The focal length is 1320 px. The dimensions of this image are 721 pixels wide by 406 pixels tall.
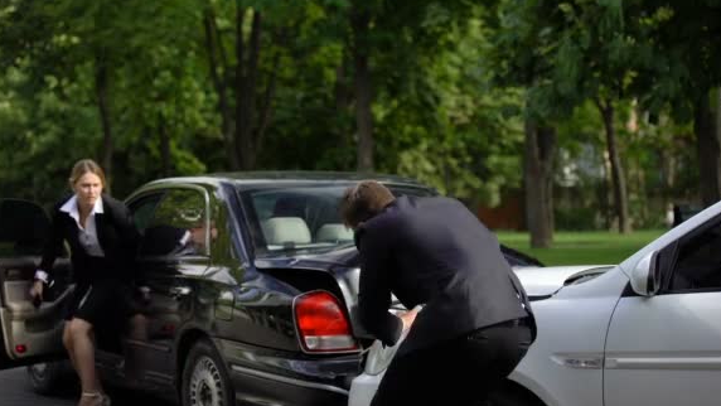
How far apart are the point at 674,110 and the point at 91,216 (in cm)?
650

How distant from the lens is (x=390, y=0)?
2361cm

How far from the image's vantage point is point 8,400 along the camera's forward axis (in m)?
9.42

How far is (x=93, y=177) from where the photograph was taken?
804 centimetres

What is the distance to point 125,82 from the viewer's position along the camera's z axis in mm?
30248

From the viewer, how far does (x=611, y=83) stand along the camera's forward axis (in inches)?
514

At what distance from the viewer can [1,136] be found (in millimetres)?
50896

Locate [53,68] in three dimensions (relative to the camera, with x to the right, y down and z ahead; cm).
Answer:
(-640, -280, 2746)

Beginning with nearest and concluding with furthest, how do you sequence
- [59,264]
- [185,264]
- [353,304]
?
1. [353,304]
2. [185,264]
3. [59,264]

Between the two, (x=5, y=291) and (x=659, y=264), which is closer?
(x=659, y=264)

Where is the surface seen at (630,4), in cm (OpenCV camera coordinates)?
(236, -174, 1153)

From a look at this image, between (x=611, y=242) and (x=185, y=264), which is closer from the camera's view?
(x=185, y=264)

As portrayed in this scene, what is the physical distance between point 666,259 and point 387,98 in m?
24.6

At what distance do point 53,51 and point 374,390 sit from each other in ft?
75.5

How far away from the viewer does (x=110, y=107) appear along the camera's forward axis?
33.2 m

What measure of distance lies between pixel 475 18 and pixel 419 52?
1.39m

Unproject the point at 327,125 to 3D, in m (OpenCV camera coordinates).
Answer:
(-0.89, -2.06, 35.09)

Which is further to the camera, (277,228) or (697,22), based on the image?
(697,22)

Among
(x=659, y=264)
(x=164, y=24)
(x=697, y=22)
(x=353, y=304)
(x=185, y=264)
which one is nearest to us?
(x=659, y=264)

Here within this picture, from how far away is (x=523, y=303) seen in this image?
14.8 feet

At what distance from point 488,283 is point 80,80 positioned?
83.8 feet

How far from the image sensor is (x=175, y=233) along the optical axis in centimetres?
779

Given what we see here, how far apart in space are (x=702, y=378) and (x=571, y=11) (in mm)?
8283
